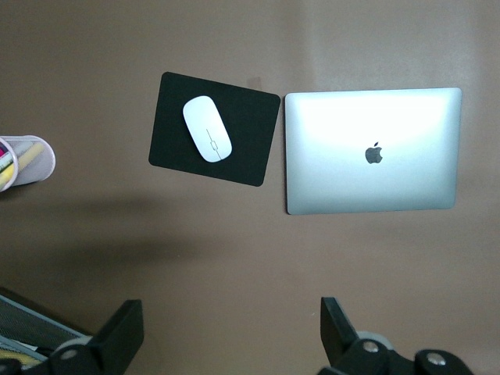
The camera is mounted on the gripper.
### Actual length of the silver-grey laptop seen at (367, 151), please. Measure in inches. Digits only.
11.9

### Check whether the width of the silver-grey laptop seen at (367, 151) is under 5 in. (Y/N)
N.

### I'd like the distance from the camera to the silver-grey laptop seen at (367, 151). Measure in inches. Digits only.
20.7

